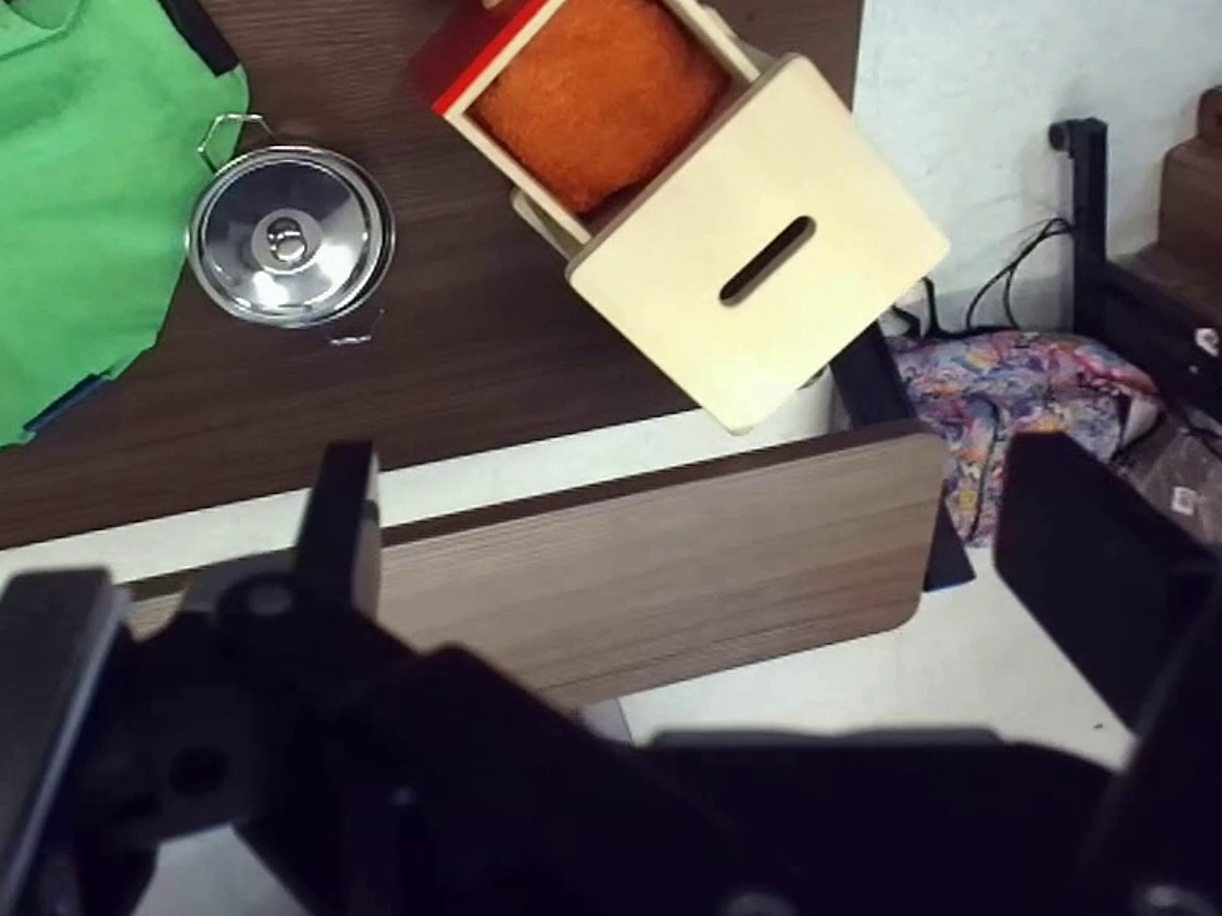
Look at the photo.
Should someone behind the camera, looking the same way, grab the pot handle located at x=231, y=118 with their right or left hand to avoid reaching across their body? left
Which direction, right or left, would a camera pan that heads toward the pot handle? left
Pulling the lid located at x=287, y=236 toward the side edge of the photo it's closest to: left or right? left
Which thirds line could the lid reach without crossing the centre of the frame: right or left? left
